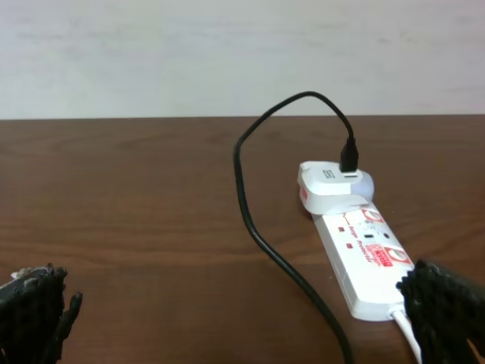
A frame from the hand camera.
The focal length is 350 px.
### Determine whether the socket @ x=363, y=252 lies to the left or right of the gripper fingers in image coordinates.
right

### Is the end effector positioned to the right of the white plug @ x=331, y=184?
nope

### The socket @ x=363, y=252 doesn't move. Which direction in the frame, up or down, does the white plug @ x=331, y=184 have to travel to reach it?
down

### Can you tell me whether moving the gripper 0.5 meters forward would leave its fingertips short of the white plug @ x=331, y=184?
nope

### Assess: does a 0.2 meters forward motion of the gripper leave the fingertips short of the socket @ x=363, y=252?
nope

